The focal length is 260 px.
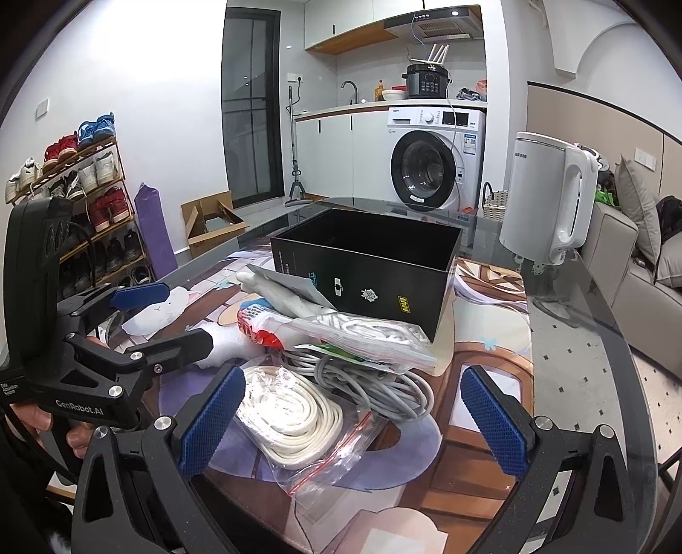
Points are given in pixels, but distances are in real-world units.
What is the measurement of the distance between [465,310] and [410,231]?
11.1cm

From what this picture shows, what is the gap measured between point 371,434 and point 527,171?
450 millimetres

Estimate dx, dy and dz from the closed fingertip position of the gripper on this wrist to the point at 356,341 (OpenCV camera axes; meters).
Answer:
(0.001, -0.012, 0.008)

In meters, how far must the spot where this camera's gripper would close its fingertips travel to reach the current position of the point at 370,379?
0.032

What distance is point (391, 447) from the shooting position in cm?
14.9

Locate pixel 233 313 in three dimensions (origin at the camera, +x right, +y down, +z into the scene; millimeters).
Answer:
(-135, 20, 272)

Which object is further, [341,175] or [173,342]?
[341,175]

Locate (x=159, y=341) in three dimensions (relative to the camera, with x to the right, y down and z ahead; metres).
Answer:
(-0.105, 0.025, 0.111)

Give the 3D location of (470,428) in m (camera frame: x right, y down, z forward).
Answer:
(0.083, 0.095, 0.155)

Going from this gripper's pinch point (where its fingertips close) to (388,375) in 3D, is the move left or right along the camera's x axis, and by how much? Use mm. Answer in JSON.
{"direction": "right", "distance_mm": 20}

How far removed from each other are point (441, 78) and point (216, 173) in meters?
1.512

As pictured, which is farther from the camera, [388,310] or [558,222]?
[558,222]

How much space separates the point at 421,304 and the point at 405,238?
0.122 meters

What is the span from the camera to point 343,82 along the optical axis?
80.03 inches

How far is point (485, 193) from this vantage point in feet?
3.300

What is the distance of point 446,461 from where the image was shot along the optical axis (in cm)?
13.7

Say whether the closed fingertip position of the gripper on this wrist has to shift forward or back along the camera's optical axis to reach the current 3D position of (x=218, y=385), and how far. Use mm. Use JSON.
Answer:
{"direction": "back", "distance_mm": 43}

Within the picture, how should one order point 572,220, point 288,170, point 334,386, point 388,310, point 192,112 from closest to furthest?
point 334,386 → point 388,310 → point 572,220 → point 192,112 → point 288,170

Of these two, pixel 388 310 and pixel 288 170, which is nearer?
pixel 388 310

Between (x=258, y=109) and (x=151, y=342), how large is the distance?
8.393ft

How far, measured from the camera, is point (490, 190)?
106.2 cm

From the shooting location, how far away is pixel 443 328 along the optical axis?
24.6cm

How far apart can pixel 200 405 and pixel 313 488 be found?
0.098 m

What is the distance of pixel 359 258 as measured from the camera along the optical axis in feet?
0.709

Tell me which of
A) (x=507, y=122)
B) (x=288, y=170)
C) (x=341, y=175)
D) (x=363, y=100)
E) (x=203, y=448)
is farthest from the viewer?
(x=288, y=170)

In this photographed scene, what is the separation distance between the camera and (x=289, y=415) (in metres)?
0.153

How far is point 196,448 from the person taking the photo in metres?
0.061
